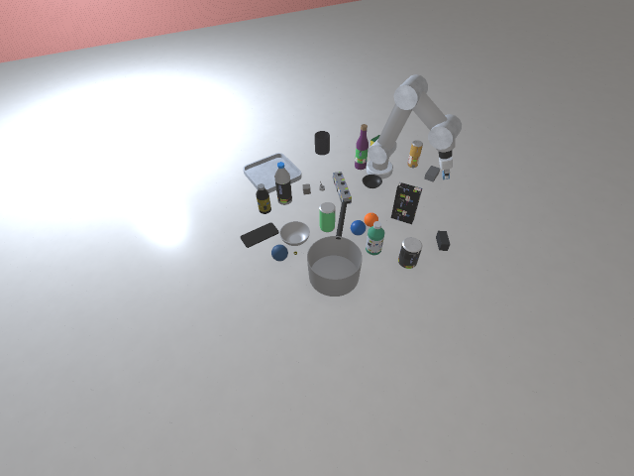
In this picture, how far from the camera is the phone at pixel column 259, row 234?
1.48 metres

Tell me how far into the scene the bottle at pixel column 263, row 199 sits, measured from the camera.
1.50 metres

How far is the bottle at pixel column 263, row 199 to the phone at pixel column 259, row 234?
0.15 metres

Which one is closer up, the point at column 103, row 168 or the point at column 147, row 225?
The point at column 147, row 225

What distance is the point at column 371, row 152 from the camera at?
1.64 metres

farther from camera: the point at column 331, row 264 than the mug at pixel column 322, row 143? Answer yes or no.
No

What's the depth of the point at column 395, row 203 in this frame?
1.47 metres

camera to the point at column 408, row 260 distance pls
1.31 metres

